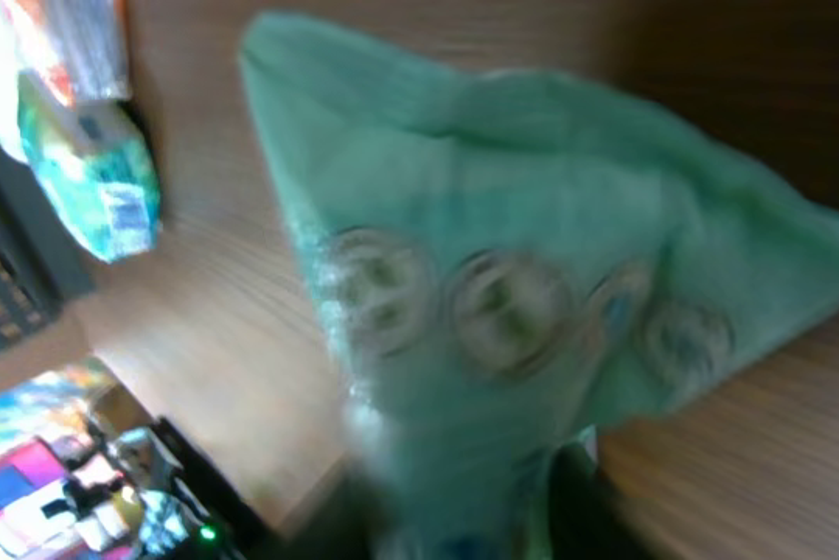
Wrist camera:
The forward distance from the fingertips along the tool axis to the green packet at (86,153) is 121 mm.
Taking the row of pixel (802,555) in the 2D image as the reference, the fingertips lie above it.
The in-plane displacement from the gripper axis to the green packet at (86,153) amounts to 143 mm to the left and 35 mm up.
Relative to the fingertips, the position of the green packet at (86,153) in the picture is higher.
